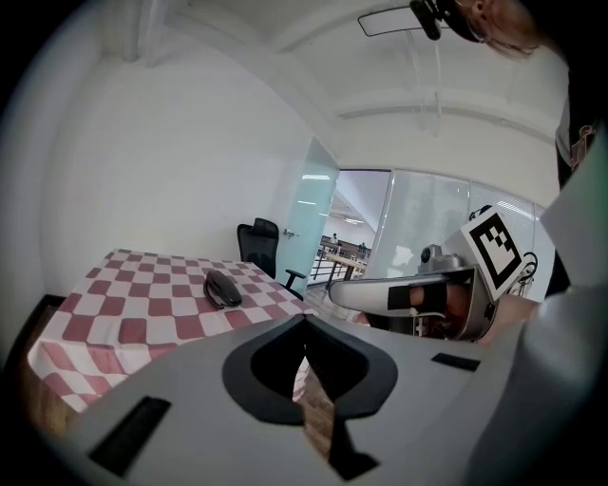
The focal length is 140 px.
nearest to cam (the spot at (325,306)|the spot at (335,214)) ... The spot at (325,306)
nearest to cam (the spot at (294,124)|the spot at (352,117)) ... The spot at (294,124)
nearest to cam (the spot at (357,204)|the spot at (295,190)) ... The spot at (295,190)
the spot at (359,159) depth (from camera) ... 211cm
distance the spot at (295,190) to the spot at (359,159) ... 130cm
